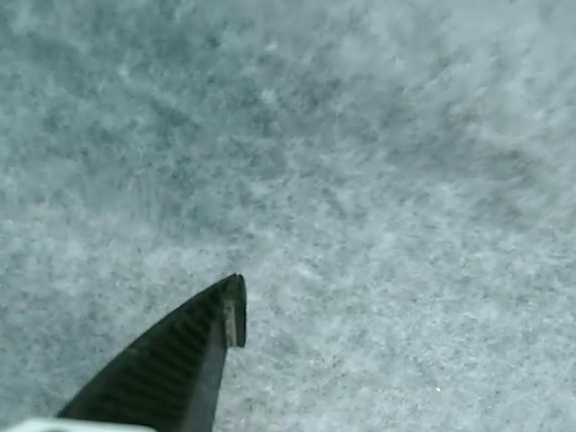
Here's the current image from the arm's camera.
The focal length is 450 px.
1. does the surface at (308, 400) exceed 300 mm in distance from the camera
no
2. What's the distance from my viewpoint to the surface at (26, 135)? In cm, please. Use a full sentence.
The z-distance from the camera to the surface at (26, 135) is 13.0 cm.
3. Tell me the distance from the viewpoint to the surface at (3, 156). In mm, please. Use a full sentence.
The range from the camera to the surface at (3, 156) is 131 mm.
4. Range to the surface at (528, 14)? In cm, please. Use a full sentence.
The distance between the lens and the surface at (528, 14) is 13.3 cm.
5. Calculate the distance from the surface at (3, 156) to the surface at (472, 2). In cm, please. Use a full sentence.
The distance of the surface at (3, 156) from the surface at (472, 2) is about 14.3 cm.
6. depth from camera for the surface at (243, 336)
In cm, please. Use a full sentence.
The surface at (243, 336) has a depth from the camera of 12.4 cm.
